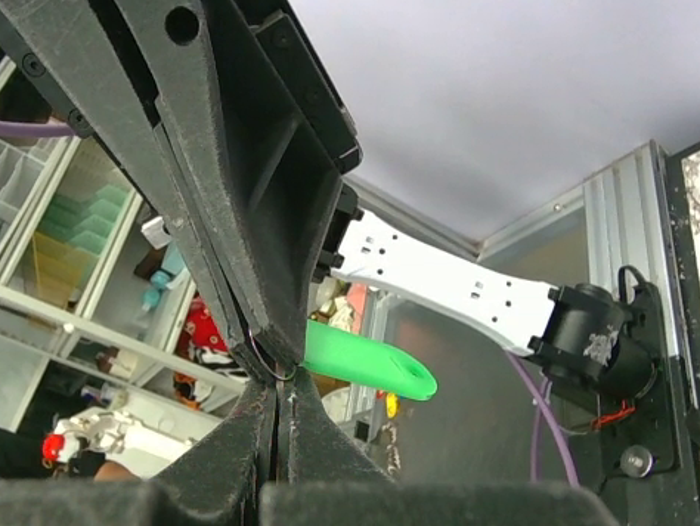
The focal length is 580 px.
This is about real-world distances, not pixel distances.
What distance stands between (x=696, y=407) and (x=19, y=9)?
1.946 feet

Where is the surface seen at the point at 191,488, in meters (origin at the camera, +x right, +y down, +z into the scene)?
(-0.020, 0.028, 0.070)

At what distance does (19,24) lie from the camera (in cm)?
13.8

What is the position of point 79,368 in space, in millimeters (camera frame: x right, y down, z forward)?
(-1056, 410, 2168)

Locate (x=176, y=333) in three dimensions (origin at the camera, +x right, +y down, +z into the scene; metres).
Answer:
(-0.647, 0.261, 2.113)

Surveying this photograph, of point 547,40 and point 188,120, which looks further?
point 547,40

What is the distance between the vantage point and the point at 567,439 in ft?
2.06

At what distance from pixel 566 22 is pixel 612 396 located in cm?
37.9

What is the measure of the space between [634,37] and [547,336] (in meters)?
0.33

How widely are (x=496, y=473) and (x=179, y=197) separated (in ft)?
2.15

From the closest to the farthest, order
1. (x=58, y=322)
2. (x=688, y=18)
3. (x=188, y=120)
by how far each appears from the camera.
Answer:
1. (x=188, y=120)
2. (x=688, y=18)
3. (x=58, y=322)

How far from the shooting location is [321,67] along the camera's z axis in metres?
0.18

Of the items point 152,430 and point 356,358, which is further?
point 152,430

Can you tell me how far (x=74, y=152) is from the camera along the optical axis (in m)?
2.22

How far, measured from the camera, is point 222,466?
8.0 cm

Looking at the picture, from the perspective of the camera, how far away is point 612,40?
62.5cm

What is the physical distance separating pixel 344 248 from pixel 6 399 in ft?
7.36

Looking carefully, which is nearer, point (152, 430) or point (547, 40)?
point (547, 40)

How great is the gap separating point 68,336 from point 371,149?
166.9cm

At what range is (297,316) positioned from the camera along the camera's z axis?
0.13 m

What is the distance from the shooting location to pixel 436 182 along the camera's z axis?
84.1 centimetres

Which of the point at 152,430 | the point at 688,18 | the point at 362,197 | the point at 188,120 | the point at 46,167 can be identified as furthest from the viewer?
the point at 46,167

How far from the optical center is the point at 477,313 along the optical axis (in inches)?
20.58
